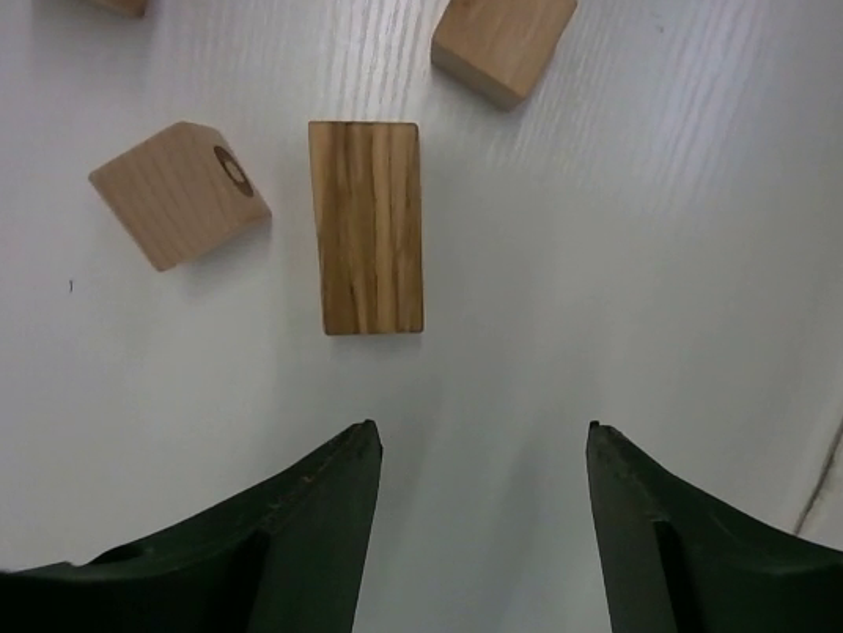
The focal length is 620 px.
Q1. For a two-finger grasp, how wide is the brown grained wooden block located at column 365, row 164 (cm)? Number only.
A1. 2.9

Q2. Need the brown grained wooden block located at column 365, row 164's length. (in cm) Number only.
A2. 5.8

Q3. Quick one: depth of the brown grained wooden block located at column 365, row 164 (cm)? Number only.
A3. 16.8

